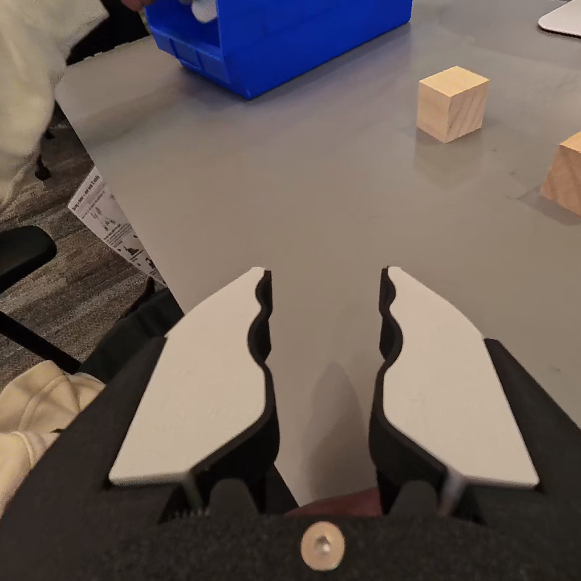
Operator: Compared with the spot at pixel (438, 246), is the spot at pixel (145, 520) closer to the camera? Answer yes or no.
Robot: yes
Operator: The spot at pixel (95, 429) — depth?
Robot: It's roughly 73 mm from the lens.
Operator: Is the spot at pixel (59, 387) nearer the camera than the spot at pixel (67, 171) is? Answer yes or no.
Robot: yes
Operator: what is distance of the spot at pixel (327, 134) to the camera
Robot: The spot at pixel (327, 134) sits about 340 mm away.
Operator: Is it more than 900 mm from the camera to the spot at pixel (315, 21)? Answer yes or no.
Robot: no
